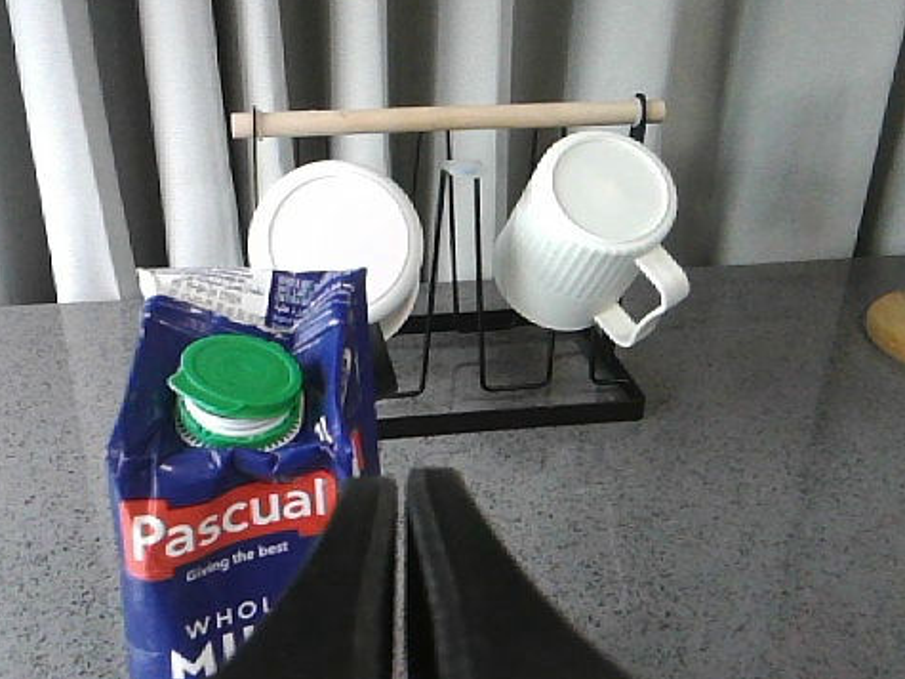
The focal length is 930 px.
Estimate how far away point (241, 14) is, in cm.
63.0
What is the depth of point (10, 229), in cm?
70.8
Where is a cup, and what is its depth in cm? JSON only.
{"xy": [595, 212], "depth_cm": 48.4}
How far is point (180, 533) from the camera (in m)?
0.220
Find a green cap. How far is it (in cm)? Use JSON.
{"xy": [235, 374], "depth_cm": 22.9}
